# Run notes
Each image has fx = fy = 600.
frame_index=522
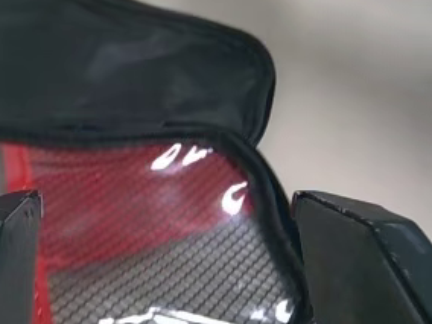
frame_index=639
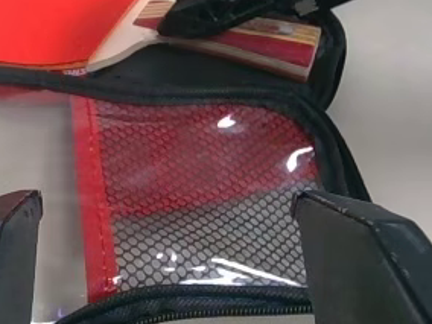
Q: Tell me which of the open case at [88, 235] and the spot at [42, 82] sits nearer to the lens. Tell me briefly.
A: The open case at [88, 235], by the look of it.
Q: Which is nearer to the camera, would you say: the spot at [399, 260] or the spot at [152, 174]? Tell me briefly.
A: The spot at [399, 260], it seems.
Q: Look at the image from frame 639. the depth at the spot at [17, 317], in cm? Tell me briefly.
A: 7.9cm.
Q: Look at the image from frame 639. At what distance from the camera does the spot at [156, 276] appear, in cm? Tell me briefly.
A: 21.8cm from the camera.
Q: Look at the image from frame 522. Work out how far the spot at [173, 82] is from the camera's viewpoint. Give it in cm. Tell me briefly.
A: Roughly 33.6cm.
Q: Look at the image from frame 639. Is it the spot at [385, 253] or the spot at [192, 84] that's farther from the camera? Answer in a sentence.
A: That would be the spot at [192, 84].
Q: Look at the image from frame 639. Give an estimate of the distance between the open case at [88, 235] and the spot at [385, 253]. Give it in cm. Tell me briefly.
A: Around 16.2cm.
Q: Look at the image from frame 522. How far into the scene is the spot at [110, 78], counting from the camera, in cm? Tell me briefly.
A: Estimated at 33.6cm.
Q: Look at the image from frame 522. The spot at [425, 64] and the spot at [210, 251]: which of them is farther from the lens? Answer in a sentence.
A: The more distant is the spot at [425, 64].
